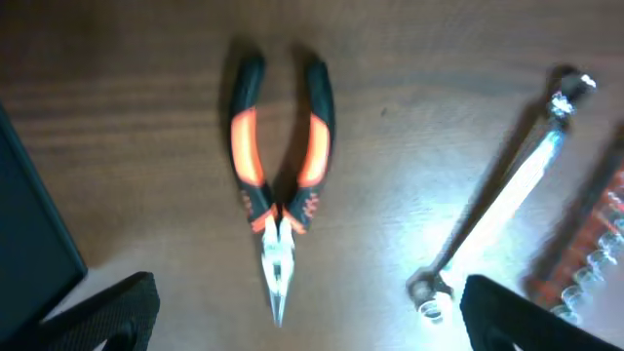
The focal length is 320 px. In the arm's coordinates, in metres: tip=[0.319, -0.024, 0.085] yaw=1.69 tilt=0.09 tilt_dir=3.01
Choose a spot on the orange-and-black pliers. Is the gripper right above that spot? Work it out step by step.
Orange-and-black pliers: pixel (274, 218)
Spot straight below the gripper: (306, 191)
Gap right in the picture ≈ -0.019 m
Gap up in the picture ≈ -0.020 m
Picture right, in the arm's axes = (cos(yaw), sin(yaw)) = (cos(1.69), sin(1.69)) = (-0.119, 0.993)
Picture up, in the arm's axes = (-sin(yaw), cos(yaw)) = (-0.993, -0.119)
Move = gap right × picture right + gap up × picture up = -0.019 × (-0.119, 0.993) + (-0.020) × (-0.993, -0.119) = (0.022, -0.016) m
Target = tip + move = (0.319, -0.024) + (0.022, -0.016) = (0.341, -0.040) m
Distance to move = √(0.022² + (-0.016)²) = 0.027 m
Lined up (within 0.02 m)? 0.027 ≥ 0.02, so no
